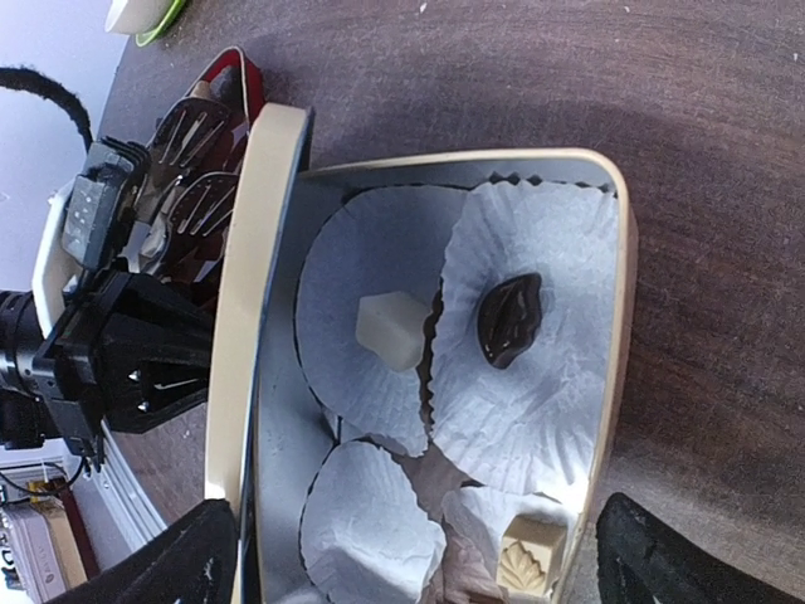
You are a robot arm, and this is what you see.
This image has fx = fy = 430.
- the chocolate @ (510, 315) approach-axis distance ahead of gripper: 5.3 centimeters
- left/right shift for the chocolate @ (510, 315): Right 2.9 centimeters
